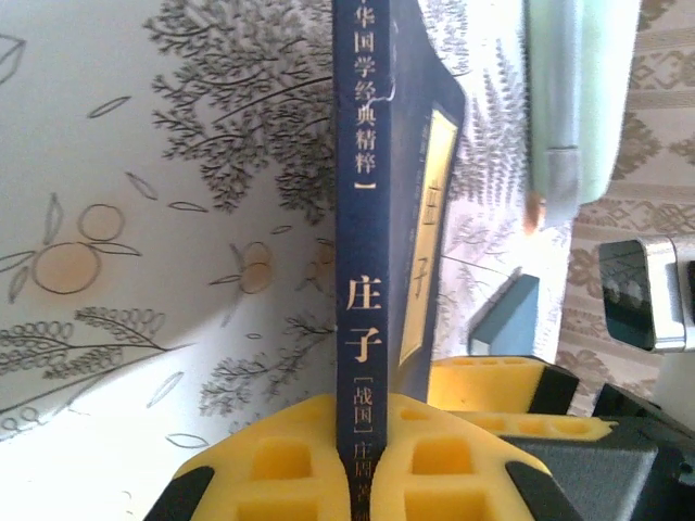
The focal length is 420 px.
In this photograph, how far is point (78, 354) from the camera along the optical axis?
0.289 feet

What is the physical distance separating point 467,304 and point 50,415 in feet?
0.68

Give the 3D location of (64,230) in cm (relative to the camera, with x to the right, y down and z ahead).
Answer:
(-5.6, -0.6, 8.2)

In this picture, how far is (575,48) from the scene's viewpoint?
0.737 ft

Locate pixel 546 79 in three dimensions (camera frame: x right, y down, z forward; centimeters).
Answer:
(11.4, -10.6, 24.5)

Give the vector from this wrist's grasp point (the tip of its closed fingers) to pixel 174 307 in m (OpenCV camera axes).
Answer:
(-0.045, -0.023, 0.009)

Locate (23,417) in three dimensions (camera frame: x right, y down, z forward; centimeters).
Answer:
(-6.4, 3.1, 8.2)

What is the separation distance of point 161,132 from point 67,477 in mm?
78

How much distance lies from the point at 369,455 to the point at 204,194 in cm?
7.2

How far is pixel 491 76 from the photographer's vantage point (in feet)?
0.71

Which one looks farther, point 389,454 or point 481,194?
point 481,194

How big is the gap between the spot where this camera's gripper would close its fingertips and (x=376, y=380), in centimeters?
3.1

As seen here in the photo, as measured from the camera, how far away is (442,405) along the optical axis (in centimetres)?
19.8

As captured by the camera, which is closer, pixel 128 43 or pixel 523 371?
pixel 128 43

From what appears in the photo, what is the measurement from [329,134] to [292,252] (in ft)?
0.13

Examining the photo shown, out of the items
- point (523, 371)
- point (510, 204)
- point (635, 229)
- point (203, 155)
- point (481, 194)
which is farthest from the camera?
point (635, 229)

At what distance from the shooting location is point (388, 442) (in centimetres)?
7.0

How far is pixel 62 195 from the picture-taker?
81 millimetres

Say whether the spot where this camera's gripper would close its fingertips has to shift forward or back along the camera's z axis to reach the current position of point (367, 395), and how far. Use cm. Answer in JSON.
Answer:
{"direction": "back", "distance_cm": 2.6}

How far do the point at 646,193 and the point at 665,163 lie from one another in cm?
3.3

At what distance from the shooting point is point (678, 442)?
11.3 centimetres

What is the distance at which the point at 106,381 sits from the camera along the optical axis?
3.69 inches

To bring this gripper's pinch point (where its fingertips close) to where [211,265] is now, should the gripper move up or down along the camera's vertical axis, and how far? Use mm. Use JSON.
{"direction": "up", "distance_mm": 33}

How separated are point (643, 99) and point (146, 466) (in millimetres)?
496

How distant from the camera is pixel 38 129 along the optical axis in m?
0.08

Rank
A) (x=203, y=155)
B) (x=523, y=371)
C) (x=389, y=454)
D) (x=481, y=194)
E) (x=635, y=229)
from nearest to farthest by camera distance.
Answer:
1. (x=389, y=454)
2. (x=203, y=155)
3. (x=523, y=371)
4. (x=481, y=194)
5. (x=635, y=229)

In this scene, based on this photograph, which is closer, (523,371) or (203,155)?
(203,155)
